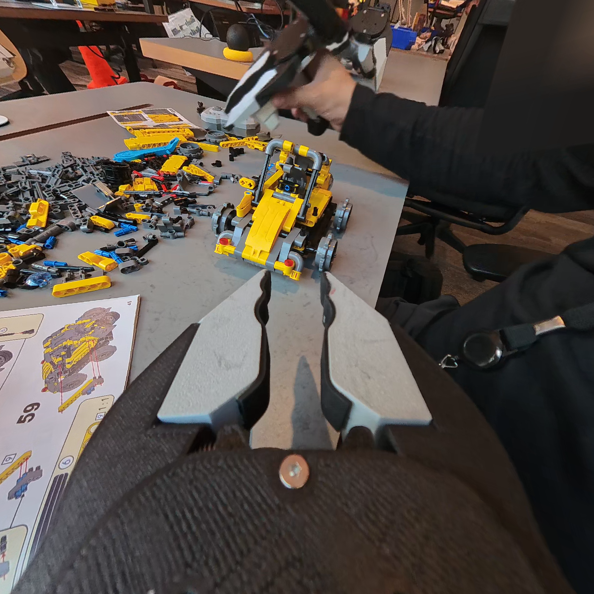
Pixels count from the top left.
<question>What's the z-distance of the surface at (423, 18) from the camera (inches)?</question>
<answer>approx. 127.8 inches</answer>
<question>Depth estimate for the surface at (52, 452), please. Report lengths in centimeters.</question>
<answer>approx. 13.2 centimeters</answer>
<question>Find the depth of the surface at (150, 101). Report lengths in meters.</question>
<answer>approx. 0.574 meters</answer>
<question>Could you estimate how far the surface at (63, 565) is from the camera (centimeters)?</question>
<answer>approx. 4.1 centimeters</answer>
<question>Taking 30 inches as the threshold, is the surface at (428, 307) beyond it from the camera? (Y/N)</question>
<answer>N</answer>
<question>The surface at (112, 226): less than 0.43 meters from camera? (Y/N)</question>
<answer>Y</answer>
